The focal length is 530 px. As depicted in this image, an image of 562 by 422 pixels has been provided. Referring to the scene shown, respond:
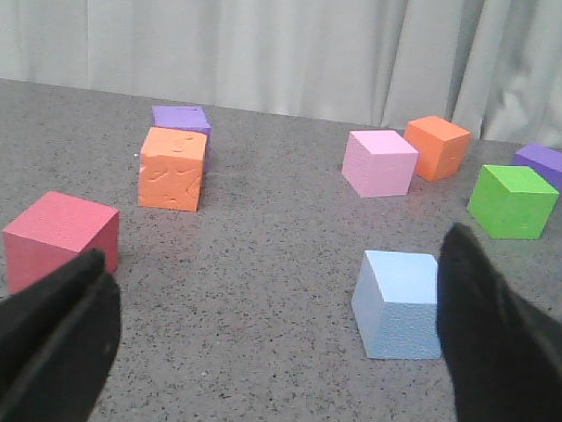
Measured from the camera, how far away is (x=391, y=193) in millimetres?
636

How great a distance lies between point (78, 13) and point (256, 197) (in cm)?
37.6

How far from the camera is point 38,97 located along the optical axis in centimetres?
73.0

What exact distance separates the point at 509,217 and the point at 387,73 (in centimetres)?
30.5

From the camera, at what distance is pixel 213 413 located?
1.189ft

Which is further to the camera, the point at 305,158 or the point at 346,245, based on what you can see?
the point at 305,158

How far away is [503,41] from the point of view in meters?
0.772

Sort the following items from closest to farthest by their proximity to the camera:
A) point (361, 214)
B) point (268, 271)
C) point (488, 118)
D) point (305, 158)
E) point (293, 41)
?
point (268, 271), point (361, 214), point (305, 158), point (293, 41), point (488, 118)

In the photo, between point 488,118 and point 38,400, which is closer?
point 38,400

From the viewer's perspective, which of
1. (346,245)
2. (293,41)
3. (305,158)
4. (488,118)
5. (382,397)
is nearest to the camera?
(382,397)

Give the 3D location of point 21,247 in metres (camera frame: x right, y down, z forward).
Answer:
(-0.188, 0.026, 0.394)

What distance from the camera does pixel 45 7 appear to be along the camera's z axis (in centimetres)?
71.1

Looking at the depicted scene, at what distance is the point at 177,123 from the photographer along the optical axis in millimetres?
582

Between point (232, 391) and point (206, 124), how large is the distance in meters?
0.311

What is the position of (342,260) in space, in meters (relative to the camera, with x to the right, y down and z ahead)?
(0.059, 0.048, 0.519)

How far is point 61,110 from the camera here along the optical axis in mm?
709

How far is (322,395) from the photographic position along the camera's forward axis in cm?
38.7

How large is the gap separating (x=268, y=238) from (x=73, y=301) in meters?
0.445

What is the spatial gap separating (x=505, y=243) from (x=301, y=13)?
0.408 m

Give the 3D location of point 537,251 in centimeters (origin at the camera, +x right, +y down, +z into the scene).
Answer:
(28.0, 4.3, 58.4)

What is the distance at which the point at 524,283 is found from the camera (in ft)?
1.744

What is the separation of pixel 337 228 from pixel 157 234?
0.185 metres

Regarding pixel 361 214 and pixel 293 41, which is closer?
pixel 361 214
